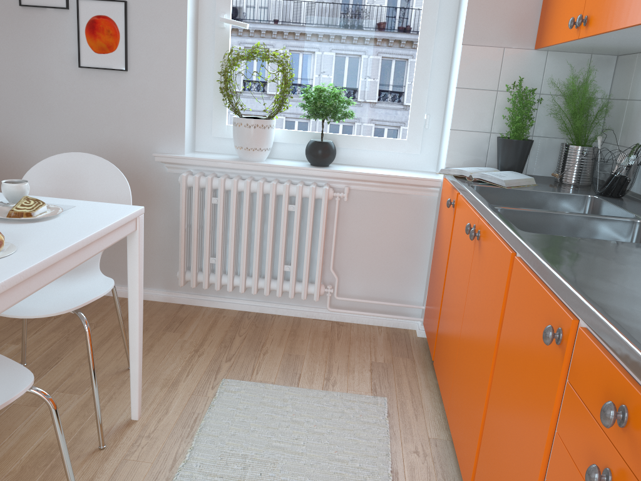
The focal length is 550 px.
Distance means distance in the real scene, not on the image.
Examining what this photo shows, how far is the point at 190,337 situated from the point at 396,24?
1808 millimetres

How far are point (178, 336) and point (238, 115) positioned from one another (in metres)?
1.12

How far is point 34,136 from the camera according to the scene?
2871 millimetres

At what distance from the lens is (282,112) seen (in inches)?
113

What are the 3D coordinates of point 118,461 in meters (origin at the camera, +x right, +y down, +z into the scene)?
(-0.58, 0.72, 1.75)

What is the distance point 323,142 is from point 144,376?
1.34 m

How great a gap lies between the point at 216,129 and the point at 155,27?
0.57 meters

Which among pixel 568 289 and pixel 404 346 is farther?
pixel 404 346

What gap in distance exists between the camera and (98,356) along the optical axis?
7.83 ft

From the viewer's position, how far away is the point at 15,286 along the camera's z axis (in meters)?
1.15

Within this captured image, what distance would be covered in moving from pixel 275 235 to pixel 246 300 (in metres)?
0.41

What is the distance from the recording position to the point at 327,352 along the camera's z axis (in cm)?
257

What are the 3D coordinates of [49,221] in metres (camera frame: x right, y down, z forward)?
(-0.70, -0.04, 1.54)

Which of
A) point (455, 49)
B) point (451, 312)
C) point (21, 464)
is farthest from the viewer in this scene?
point (455, 49)

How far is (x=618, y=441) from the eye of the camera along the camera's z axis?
80 cm

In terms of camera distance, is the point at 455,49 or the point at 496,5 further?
the point at 455,49

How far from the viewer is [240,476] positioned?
5.62 feet

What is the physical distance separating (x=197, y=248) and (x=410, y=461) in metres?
1.49

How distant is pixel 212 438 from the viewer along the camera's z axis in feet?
6.19

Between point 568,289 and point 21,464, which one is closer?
point 568,289

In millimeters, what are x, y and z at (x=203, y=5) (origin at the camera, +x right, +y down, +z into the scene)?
(-505, -1153, 2796)

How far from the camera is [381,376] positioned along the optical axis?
239cm

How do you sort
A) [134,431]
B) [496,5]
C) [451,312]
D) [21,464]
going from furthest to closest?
[496,5], [451,312], [134,431], [21,464]
